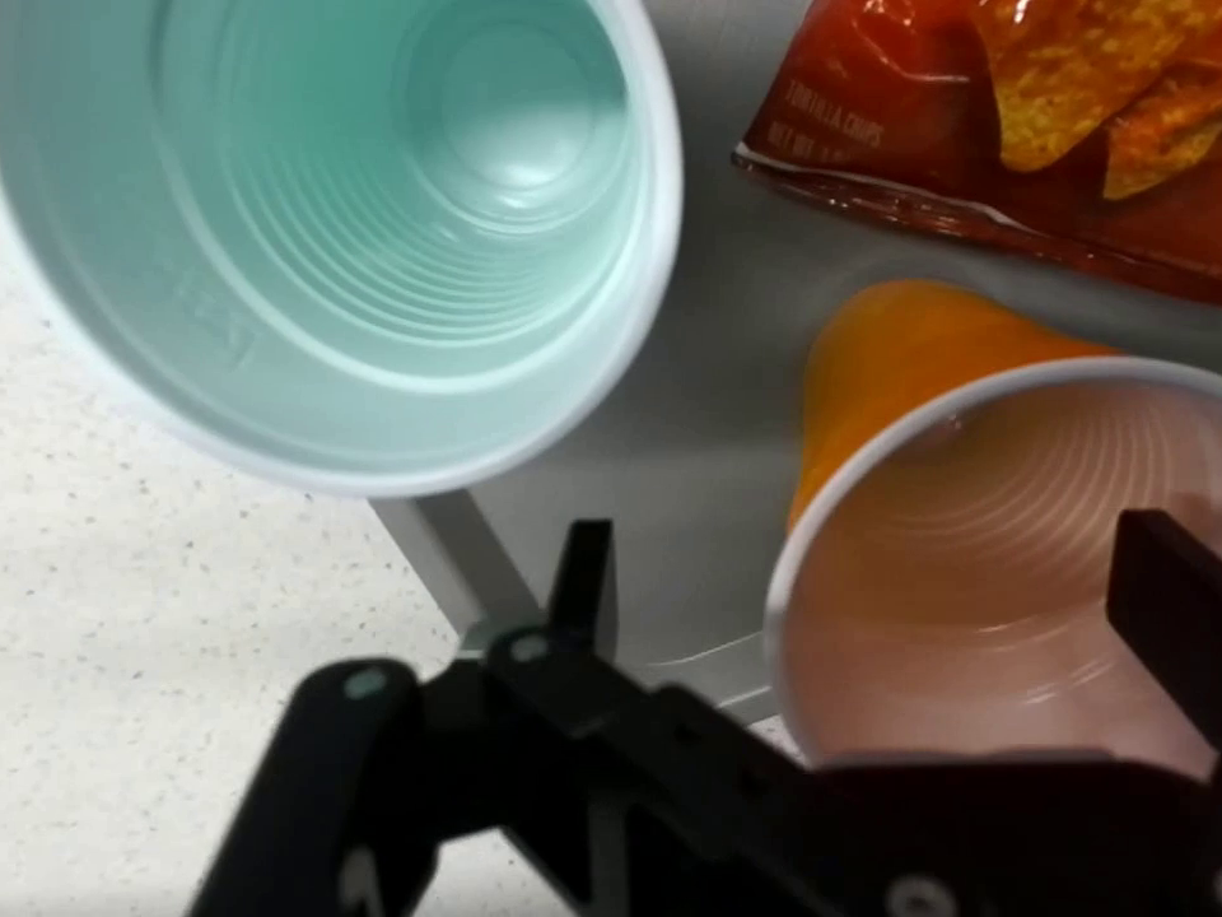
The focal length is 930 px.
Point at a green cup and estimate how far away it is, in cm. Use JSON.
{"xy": [477, 282], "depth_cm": 20.3}
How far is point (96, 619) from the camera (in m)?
0.29
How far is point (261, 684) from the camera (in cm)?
30.4
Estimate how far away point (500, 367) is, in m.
0.16
